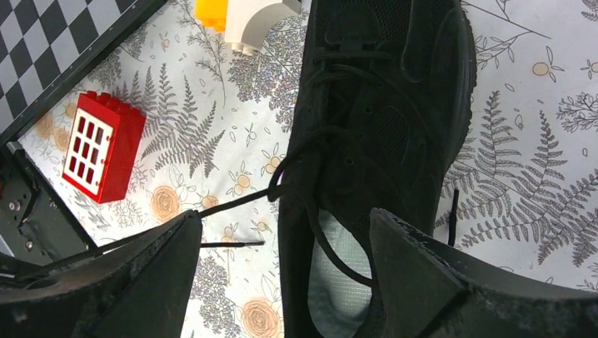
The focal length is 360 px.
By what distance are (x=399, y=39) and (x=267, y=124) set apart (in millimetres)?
142

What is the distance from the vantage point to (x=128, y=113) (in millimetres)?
346

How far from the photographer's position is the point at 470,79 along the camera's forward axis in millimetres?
222

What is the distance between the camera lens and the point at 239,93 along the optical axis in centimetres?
31.6

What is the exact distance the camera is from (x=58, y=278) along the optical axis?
7.7 centimetres

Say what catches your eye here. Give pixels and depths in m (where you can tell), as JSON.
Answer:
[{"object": "shoe", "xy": [381, 91], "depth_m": 0.192}, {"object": "taut lace", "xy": [231, 204]}]

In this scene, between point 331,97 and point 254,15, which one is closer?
point 331,97

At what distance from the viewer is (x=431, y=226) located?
0.682 ft

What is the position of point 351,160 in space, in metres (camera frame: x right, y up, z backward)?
(0.026, 0.004, -0.183)

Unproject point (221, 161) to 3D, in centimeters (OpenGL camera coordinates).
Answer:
(-7.1, 0.6, -33.0)

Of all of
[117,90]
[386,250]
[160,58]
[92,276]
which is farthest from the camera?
[117,90]

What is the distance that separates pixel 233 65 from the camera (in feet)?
1.04

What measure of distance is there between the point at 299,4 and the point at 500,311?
27.3 cm

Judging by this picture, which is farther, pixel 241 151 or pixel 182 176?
pixel 182 176

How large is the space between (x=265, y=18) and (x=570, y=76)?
209mm

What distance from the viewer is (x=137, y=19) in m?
0.33

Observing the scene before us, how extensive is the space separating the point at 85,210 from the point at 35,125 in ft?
0.44

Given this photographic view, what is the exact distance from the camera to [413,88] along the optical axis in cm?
19.5
